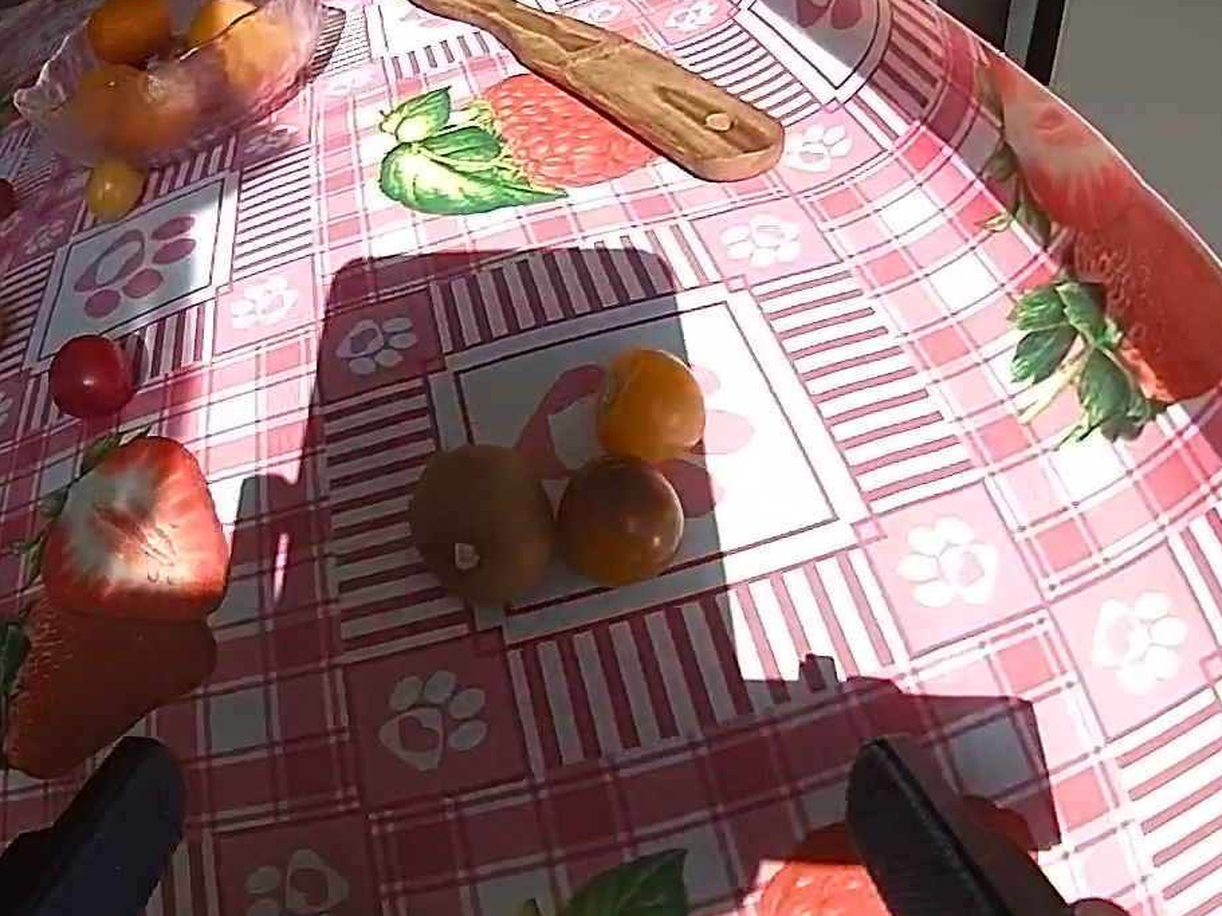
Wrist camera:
distance from camera to the red cherry tomato at (90, 382)?
1. 110 mm
2. 534 mm
3. 316 mm
4. 186 mm
4
How far is it from the brownish fruit at (478, 515) over to the long wooden utensil at (656, 98)?
1. 310 mm
2. 148 mm
2
I'd like to know the width of the brownish fruit at (478, 515).
1. 25 mm
2. 123 mm
3. 56 mm
1
camera to the brownish fruit at (478, 515) distance pls
1. 141 mm
2. 449 mm
3. 251 mm
1
From where this photo was taken, how far away is the long wooden utensil?
1. 151 mm
2. 213 mm
2
